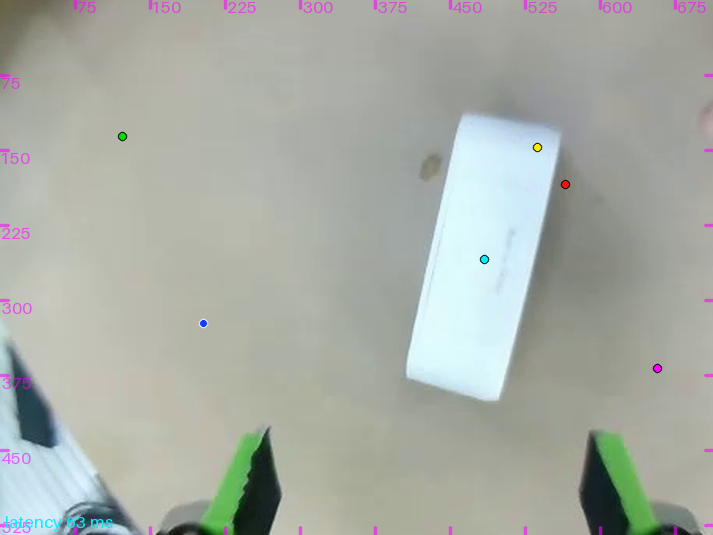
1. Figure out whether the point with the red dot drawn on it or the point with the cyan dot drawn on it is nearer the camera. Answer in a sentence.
It looks like the point with the cyan dot drawn on it is nearer.
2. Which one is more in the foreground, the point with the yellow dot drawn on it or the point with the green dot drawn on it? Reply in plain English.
Looks like the point with the yellow dot drawn on it.
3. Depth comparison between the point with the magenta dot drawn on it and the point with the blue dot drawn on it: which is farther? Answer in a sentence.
Farther: the point with the blue dot drawn on it
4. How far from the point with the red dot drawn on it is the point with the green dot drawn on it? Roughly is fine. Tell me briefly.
Best guess: 30 centimetres.
